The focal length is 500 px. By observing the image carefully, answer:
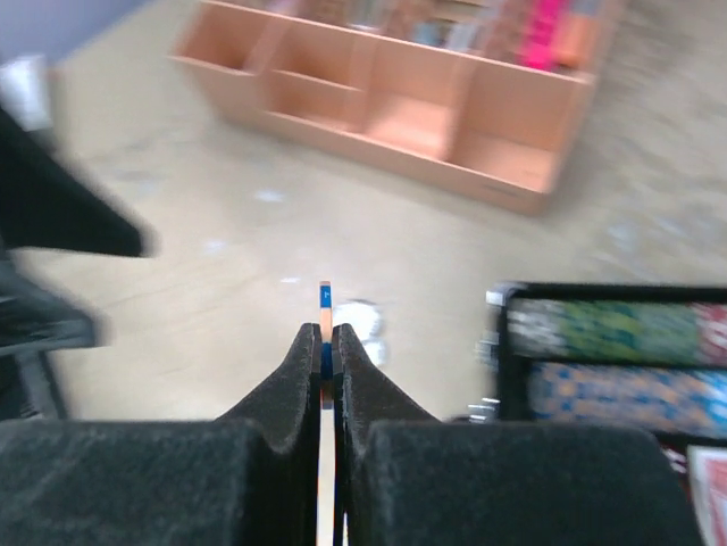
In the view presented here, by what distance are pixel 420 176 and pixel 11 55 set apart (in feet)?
1.681

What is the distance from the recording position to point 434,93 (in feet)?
1.354

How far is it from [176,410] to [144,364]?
53 mm

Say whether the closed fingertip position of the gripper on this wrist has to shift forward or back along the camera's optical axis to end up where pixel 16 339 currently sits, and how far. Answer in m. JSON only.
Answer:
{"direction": "forward", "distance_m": 0.023}

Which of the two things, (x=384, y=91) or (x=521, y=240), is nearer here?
(x=521, y=240)

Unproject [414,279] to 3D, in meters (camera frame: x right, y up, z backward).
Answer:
(0.040, -0.005, -0.406)

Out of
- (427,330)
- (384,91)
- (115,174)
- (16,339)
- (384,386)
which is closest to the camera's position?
(384,386)

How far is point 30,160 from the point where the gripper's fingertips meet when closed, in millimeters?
154

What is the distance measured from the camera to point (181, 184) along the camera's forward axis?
1.564ft

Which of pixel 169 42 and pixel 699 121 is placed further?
pixel 169 42

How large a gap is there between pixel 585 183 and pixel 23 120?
1.261 ft

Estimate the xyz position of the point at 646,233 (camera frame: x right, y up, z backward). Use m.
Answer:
(0.215, 0.030, -0.387)

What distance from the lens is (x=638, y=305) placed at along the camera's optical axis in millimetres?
332

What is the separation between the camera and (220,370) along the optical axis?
40.7cm

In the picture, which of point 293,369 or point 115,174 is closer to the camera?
point 293,369

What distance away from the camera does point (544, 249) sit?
0.396m

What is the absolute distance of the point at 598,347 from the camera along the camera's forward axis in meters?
0.326

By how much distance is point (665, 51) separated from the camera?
0.437 metres

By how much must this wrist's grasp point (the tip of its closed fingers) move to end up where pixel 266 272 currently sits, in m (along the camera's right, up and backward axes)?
(-0.075, 0.018, -0.280)

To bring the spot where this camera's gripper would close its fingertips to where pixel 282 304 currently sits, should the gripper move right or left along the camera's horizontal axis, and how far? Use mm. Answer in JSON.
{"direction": "left", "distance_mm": 59}

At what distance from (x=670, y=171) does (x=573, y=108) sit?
114 millimetres

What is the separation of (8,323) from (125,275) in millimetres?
302

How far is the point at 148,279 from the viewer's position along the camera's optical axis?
17.64 inches

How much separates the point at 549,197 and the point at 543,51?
13.2cm

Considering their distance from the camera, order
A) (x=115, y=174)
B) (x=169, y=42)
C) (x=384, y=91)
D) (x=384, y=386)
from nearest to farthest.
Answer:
(x=384, y=386)
(x=384, y=91)
(x=115, y=174)
(x=169, y=42)

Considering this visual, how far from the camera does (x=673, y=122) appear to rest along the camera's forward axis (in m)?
0.414

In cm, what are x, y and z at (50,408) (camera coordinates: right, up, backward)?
(-27.9, -12.1, -41.8)
